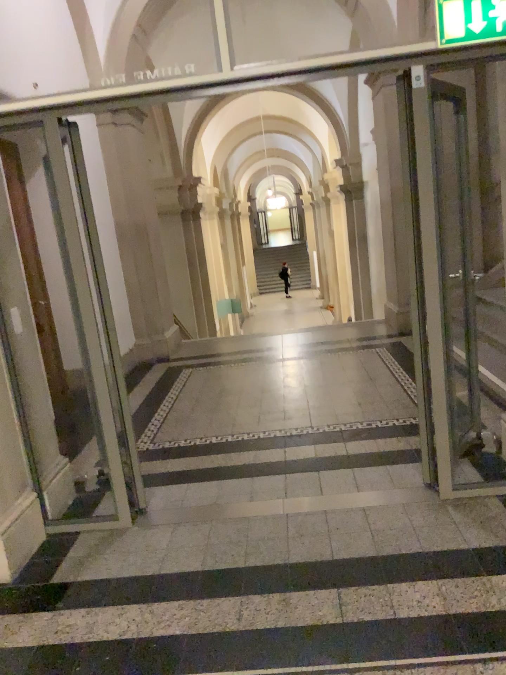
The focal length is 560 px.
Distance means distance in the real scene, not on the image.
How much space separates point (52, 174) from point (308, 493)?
7.02 feet

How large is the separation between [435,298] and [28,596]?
2.37m

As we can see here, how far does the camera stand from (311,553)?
2.56 m

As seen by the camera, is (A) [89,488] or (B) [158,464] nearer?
(A) [89,488]

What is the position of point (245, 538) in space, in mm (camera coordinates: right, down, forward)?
(-33, 1020, 2750)

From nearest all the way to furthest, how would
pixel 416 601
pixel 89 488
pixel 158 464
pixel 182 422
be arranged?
pixel 416 601, pixel 89 488, pixel 158 464, pixel 182 422

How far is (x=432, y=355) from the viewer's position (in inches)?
114

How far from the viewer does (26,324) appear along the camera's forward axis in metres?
3.12

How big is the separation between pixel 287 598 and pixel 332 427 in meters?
1.84

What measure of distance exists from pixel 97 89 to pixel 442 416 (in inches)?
91.8

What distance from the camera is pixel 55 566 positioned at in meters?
2.70

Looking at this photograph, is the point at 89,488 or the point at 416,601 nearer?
the point at 416,601

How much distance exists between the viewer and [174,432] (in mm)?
4238

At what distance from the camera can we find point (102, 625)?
2252mm

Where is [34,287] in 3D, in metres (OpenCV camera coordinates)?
(-1.38, -0.27, 3.56)

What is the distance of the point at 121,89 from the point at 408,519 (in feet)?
8.07

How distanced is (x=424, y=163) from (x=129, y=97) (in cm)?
140

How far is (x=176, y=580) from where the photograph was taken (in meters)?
2.48

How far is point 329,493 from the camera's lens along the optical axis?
10.2 ft

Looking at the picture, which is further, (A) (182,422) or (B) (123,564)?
(A) (182,422)

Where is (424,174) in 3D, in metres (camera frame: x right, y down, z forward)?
(0.80, -0.72, 2.60)

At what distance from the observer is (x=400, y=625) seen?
206cm

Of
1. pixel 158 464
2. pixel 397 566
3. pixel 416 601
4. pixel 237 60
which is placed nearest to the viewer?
pixel 416 601
